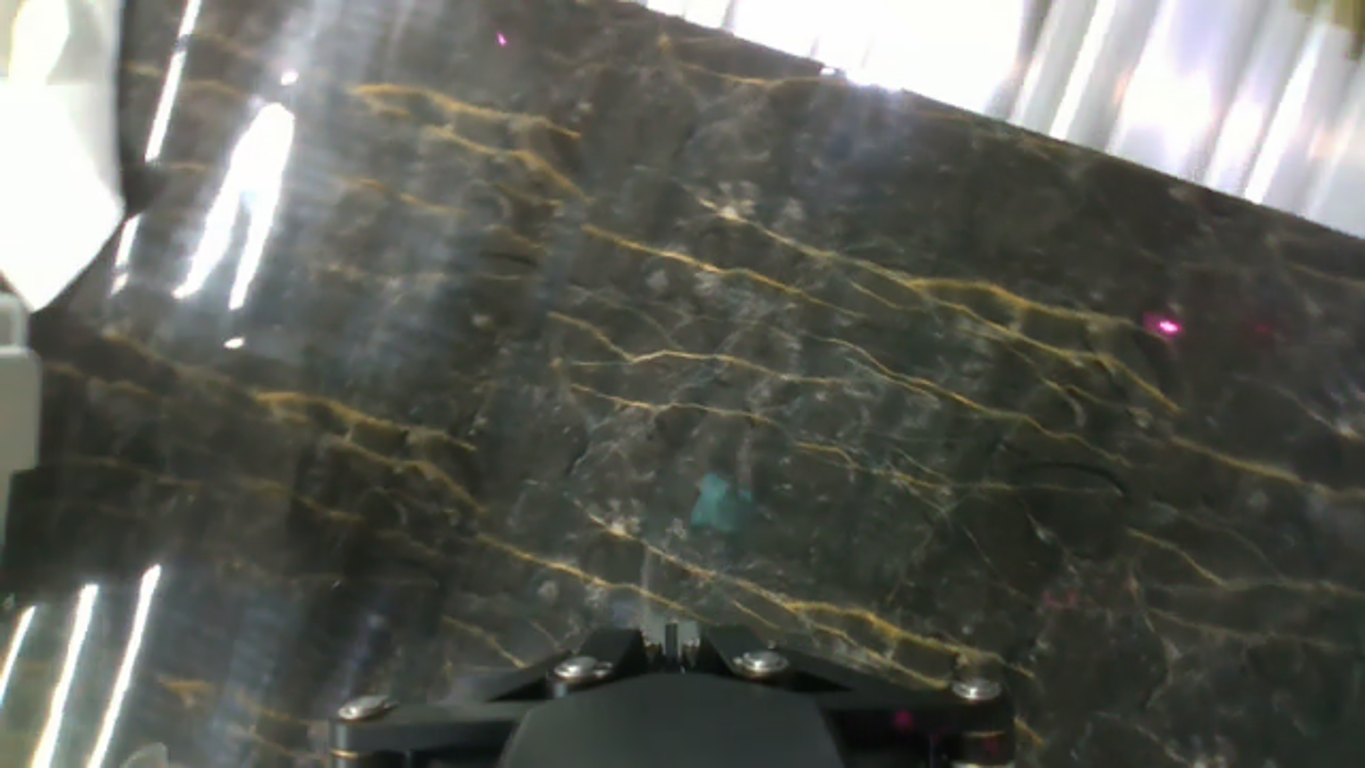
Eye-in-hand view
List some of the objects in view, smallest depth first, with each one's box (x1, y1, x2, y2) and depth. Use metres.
1. white plastic object: [0, 294, 41, 542], 0.340 m
2. white plastic object: [0, 0, 124, 311], 0.421 m

